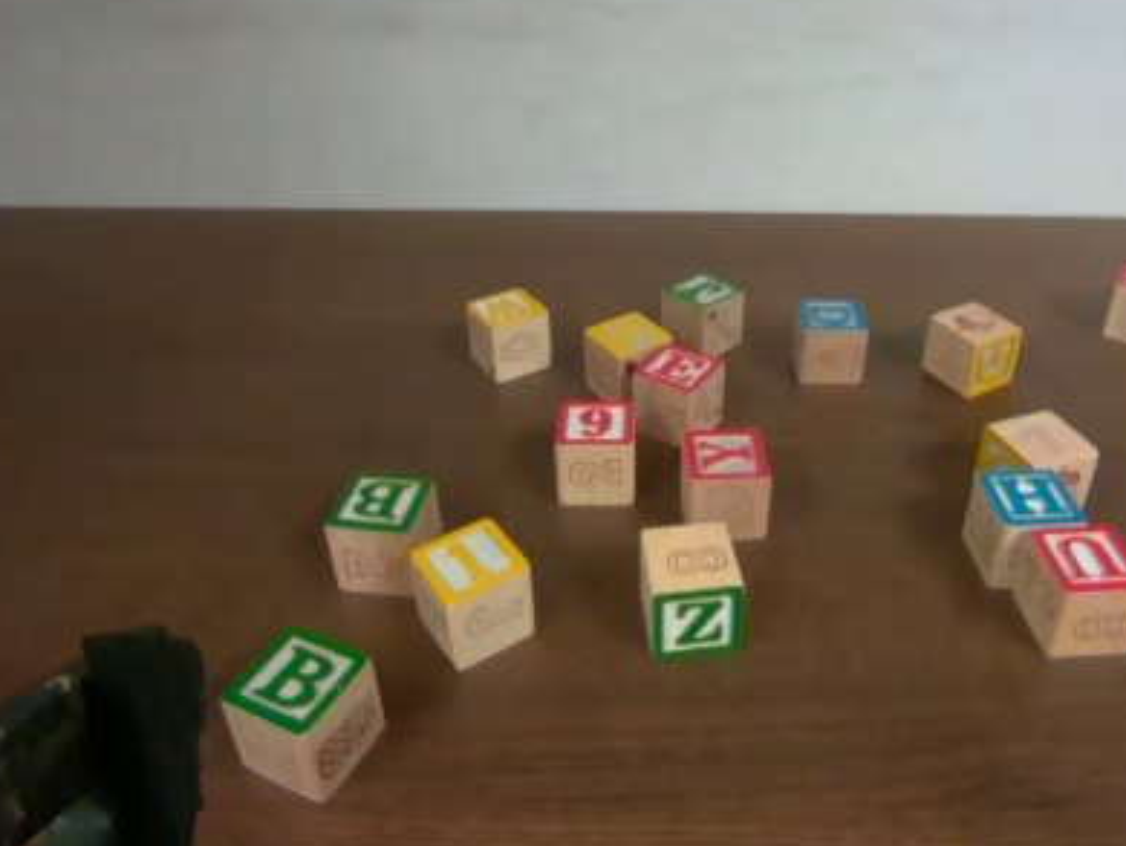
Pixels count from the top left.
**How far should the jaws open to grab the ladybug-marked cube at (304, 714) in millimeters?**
41 mm.

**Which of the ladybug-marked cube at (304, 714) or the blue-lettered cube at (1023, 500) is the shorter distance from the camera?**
The ladybug-marked cube.

